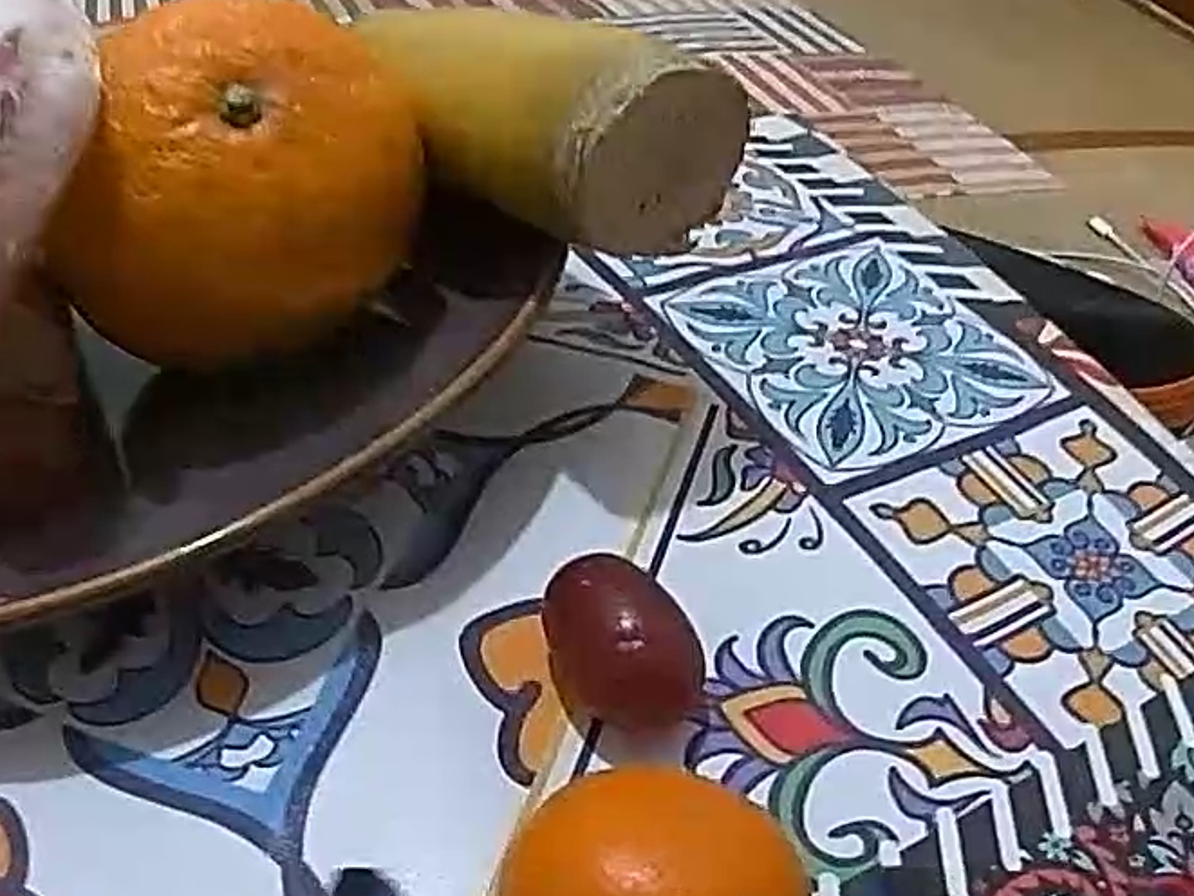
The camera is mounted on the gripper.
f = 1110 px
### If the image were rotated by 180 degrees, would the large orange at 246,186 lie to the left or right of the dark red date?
right

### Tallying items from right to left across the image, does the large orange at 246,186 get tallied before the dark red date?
no

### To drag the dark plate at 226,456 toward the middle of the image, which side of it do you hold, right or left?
right

